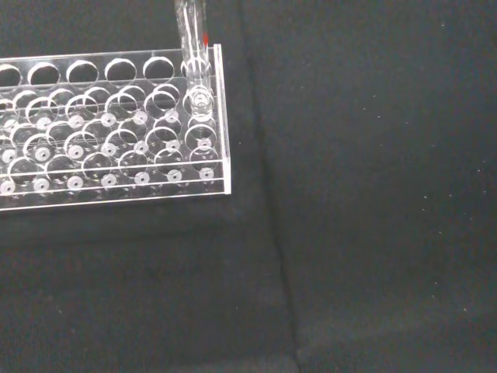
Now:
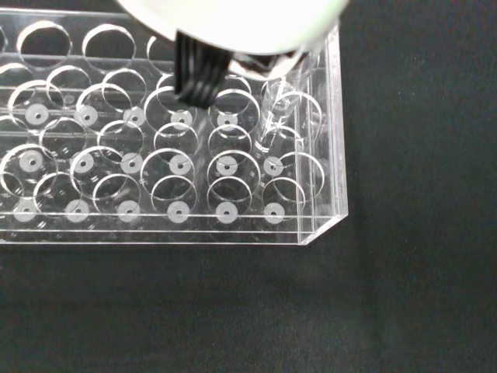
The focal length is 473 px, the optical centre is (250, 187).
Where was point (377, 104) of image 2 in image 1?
[277, 96]
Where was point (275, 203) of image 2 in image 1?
[207, 168]
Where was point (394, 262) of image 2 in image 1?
[291, 201]
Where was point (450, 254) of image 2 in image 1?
[330, 193]
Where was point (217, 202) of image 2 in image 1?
[167, 170]
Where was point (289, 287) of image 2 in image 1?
[220, 223]
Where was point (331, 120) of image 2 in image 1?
[218, 106]
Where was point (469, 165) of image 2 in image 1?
[343, 133]
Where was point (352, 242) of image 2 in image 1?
[262, 190]
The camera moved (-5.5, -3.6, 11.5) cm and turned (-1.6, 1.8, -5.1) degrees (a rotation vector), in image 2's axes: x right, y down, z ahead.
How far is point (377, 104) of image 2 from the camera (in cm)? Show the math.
Same point in image 1: (277, 96)
Lens distortion: small
Without the rotation = (277, 96) rotated by (1.6, -1.8, 5.1) degrees = (271, 85)
Shift in x = 271 - 377 = -106 px
Pixels from centre = 271 - 250 = 21 px
Depth = (focal length × move right - pixels from centre × move ahead) / shift = (473 × (-5.5) - 21 × 11.5) / (-106) = (-2601.5 - 241.5) / (-106) = -2843 / (-106) = 26.8 cm
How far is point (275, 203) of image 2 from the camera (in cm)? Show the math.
Same point in image 1: (207, 168)
Lens distortion: small
Without the rotation = (207, 168) rotated by (1.6, -1.8, 5.1) degrees = (194, 150)
Shift in x = 194 - 275 = -81 px
Pixels from centre = 194 - 250 = -56 px
Depth = (focal length × move right - pixels from centre × move ahead) / shift = (473 × (-5.5) - (-56) × 11.5) / (-81) = (-2601.5 - (-644)) / (-81) = -1957.5 / (-81) = 24.2 cm
